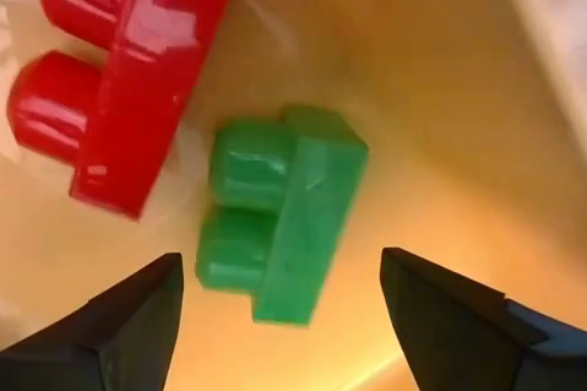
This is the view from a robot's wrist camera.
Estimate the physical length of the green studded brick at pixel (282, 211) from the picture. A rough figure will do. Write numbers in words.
seven centimetres
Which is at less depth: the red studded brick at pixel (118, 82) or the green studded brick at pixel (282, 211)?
the red studded brick
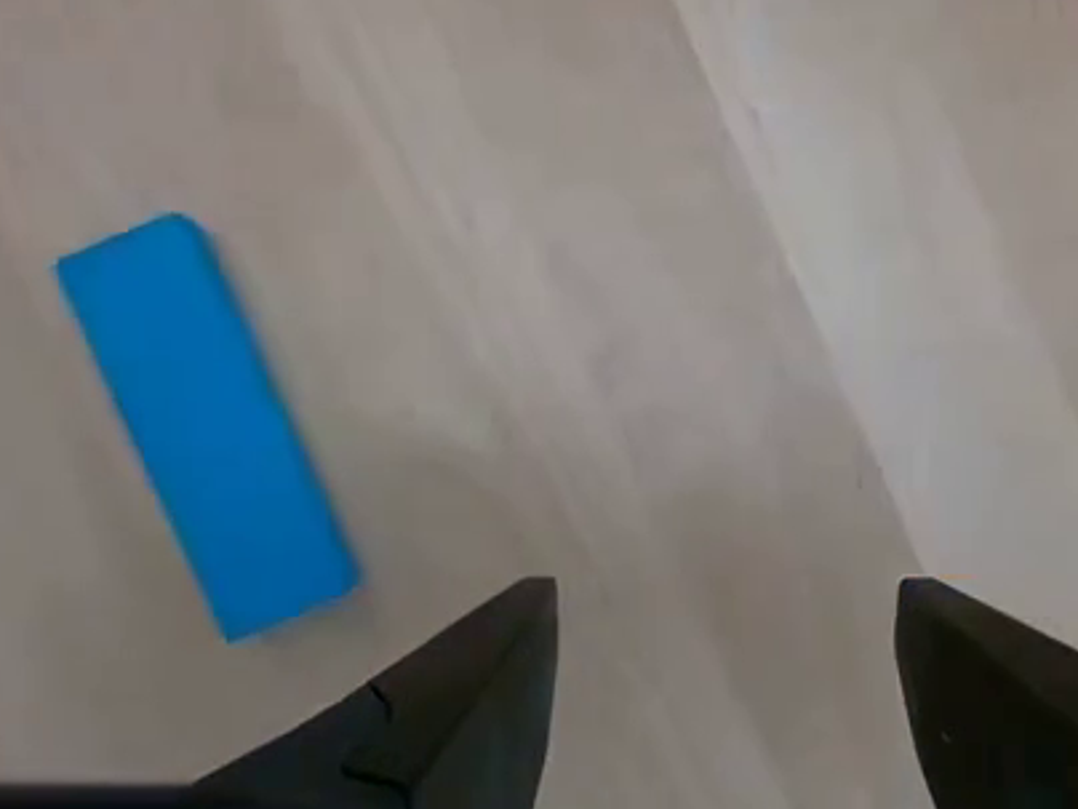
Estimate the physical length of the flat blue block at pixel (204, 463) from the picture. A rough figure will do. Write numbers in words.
eight centimetres
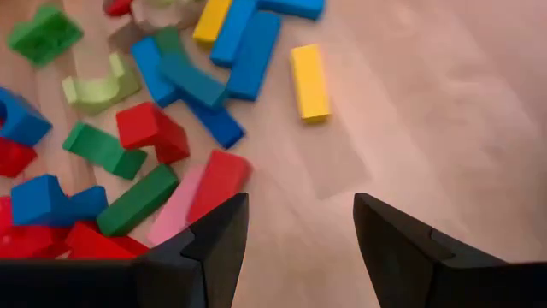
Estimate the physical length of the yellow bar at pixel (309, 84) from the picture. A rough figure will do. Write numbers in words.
seven centimetres
